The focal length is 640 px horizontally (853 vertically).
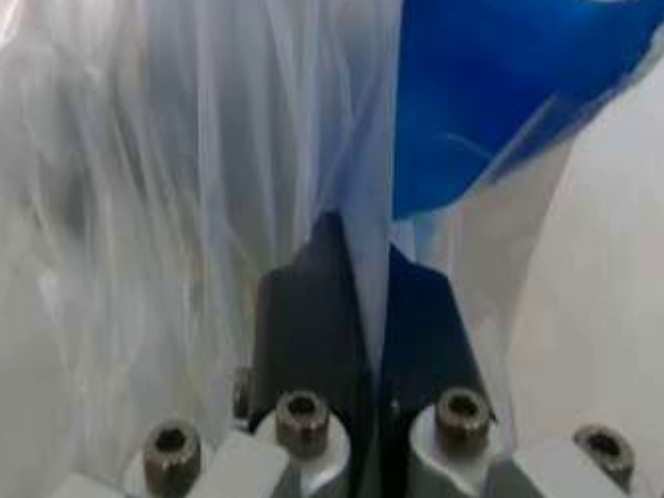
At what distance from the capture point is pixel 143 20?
0.672ft

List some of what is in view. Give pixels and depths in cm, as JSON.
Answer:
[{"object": "garbage bag", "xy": [448, 70], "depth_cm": 13.6}]

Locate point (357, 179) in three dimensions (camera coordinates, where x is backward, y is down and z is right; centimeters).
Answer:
(-12.9, -1.0, 0.5)

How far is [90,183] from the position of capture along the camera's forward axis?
0.214 m

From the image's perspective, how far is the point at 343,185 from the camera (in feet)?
0.435

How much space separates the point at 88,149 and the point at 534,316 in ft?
1.103

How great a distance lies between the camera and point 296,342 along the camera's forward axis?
0.344ft

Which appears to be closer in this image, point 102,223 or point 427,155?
point 427,155

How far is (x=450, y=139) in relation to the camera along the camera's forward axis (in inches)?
5.59

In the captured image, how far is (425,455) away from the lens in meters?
0.088

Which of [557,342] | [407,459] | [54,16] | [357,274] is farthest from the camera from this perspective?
[557,342]

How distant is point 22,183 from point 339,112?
0.422 ft

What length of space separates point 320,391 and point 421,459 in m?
0.017

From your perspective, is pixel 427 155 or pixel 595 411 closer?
pixel 427 155

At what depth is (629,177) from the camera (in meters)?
0.431

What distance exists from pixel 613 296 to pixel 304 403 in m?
0.444

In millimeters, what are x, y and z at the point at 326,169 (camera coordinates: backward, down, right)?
(-137, -12, -2)

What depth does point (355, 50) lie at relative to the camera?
13.2cm
